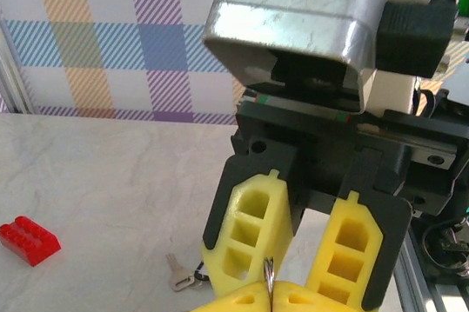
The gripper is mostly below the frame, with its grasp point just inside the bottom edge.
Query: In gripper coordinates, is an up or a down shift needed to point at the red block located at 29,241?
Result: down
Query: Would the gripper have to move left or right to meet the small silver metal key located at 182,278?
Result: left
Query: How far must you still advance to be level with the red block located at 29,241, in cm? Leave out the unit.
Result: 21.9
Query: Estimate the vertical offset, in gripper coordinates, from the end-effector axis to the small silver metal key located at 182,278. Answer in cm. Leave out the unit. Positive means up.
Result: -17.3
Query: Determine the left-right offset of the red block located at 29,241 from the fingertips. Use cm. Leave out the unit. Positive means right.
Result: -25.1
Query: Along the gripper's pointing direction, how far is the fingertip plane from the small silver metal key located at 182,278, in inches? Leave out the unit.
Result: 7.6
